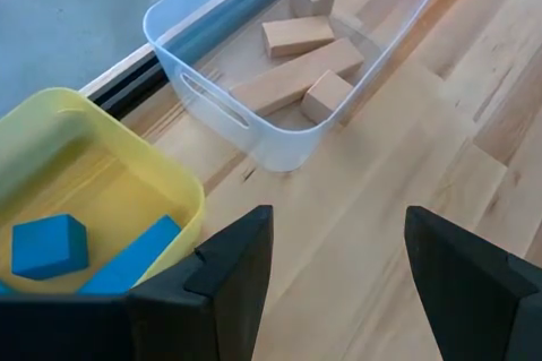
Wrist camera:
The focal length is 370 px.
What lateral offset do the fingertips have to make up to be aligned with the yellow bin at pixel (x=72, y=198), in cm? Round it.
Something like 18 cm left.

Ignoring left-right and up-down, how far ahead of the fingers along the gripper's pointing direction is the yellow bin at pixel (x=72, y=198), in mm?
Close to 133 mm.

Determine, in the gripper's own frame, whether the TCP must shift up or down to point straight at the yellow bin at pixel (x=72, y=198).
It's down in the gripper's frame.

